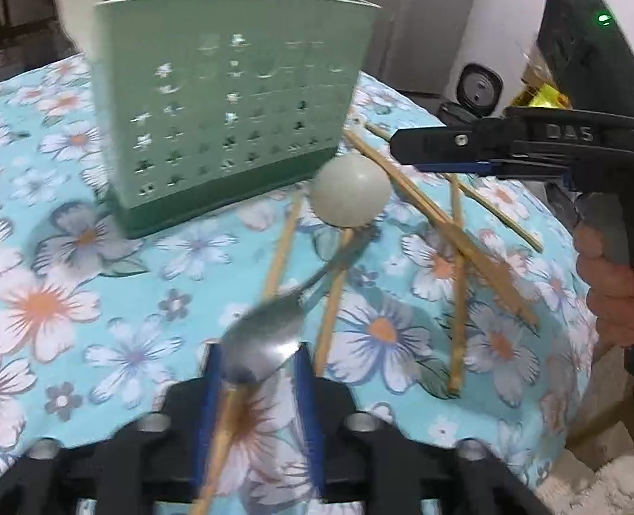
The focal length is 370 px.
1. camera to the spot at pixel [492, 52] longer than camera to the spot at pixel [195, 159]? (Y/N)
Y.
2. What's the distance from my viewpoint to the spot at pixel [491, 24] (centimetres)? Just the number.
175.8
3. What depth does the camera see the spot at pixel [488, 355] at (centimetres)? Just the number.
19.9
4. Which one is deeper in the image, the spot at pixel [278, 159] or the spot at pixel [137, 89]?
spot at pixel [278, 159]
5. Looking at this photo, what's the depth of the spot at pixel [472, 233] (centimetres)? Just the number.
28.0
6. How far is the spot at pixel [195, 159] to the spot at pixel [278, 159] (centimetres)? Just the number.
6.8
